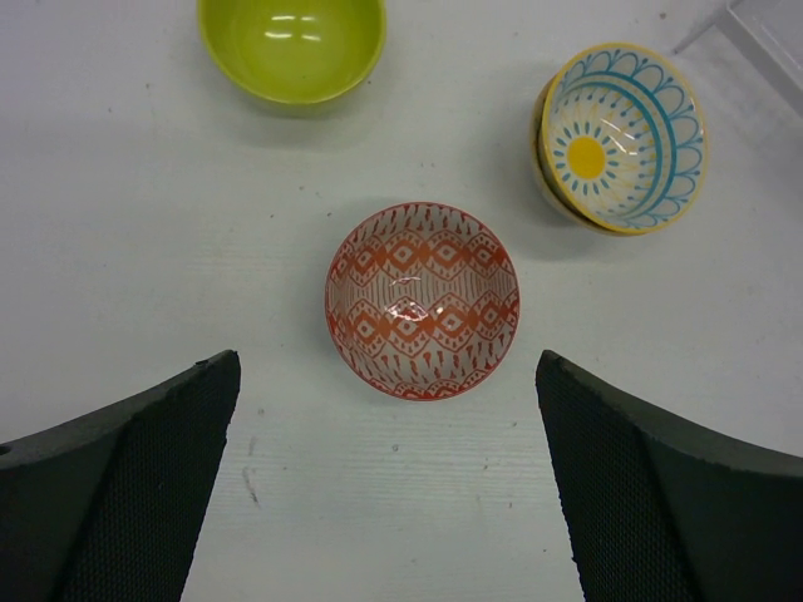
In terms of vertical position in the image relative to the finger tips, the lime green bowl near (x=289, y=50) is further up.
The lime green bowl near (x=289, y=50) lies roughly 0.273m from the fingertips.
